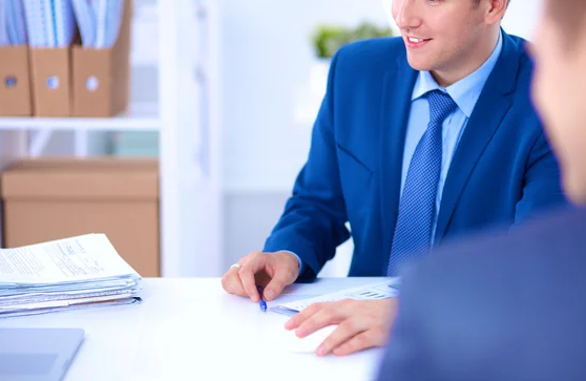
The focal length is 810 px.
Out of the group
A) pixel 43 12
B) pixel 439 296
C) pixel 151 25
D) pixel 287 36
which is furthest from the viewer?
pixel 287 36

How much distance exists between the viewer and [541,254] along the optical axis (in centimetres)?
50

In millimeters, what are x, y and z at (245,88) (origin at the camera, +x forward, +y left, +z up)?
(3909, 229, 489)

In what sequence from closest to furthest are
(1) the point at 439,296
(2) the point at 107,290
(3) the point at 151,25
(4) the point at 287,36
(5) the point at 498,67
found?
(1) the point at 439,296 < (2) the point at 107,290 < (5) the point at 498,67 < (3) the point at 151,25 < (4) the point at 287,36

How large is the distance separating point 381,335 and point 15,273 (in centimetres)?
59

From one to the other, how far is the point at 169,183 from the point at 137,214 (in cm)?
13

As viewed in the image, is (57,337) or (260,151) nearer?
(57,337)

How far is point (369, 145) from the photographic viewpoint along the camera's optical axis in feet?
5.33

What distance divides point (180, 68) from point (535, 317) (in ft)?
6.86

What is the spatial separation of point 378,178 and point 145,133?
9.11 ft

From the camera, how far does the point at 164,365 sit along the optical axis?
41.8 inches

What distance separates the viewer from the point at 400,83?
163 cm

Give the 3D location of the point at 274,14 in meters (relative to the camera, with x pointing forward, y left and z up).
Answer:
(3.88, 0.09, 0.84)

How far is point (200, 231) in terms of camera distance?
3109 mm

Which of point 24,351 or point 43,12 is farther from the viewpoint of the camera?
point 43,12

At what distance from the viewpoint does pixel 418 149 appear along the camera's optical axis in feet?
5.10

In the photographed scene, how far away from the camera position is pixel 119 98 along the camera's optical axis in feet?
8.44

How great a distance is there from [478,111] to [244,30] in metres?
2.50

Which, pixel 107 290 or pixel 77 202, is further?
pixel 77 202

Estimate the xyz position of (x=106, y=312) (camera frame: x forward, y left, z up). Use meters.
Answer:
(1.27, 0.29, -0.19)

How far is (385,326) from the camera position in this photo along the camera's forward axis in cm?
113

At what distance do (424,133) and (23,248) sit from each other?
0.76 m

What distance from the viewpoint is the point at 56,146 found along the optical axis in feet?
12.6
